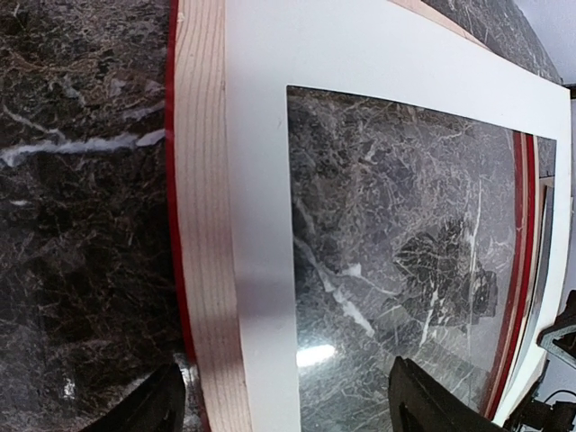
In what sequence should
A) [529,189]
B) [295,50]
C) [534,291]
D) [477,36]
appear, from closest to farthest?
[295,50], [477,36], [529,189], [534,291]

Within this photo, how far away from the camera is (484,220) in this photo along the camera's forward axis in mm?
207

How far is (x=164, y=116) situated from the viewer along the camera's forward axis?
9.5 cm

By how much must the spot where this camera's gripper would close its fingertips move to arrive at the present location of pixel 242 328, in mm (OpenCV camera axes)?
(-17, -11, 22)

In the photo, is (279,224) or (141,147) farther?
(279,224)

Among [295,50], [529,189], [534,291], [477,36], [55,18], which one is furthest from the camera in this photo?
[534,291]

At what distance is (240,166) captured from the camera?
10.9 cm

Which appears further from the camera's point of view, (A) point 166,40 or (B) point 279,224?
(B) point 279,224

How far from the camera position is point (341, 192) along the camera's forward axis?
13.2 centimetres

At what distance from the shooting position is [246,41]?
0.346ft

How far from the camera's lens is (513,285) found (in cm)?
26.2

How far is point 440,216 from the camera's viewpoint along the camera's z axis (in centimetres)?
17.3

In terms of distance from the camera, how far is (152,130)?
93mm

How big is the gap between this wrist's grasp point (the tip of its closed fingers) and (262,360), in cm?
3.0

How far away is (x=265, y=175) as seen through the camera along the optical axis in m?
0.115

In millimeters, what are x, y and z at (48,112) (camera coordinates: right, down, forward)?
(-74, -34, 76)

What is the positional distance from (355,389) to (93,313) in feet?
0.448

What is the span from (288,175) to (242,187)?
0.020 m

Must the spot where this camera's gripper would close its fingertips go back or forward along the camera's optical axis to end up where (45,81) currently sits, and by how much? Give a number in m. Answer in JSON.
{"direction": "back", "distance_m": 0.019}

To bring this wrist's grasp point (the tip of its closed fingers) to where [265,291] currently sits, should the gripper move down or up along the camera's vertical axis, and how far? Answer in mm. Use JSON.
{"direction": "up", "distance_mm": 25}

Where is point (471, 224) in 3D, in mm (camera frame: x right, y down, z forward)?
(138, 5, 194)

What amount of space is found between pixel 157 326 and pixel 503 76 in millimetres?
334

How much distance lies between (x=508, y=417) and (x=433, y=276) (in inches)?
19.89

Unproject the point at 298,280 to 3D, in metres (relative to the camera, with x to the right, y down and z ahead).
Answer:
(0.007, 0.026, 0.125)

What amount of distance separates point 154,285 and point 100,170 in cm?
4.2

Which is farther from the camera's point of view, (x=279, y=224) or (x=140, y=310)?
(x=279, y=224)
